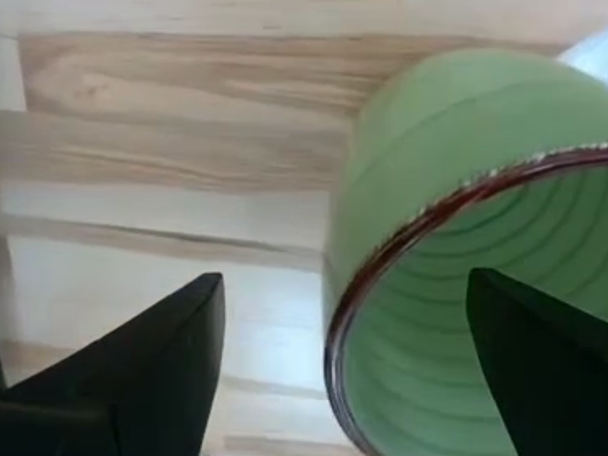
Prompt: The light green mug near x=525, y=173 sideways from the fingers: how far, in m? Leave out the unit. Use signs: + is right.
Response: 0.027

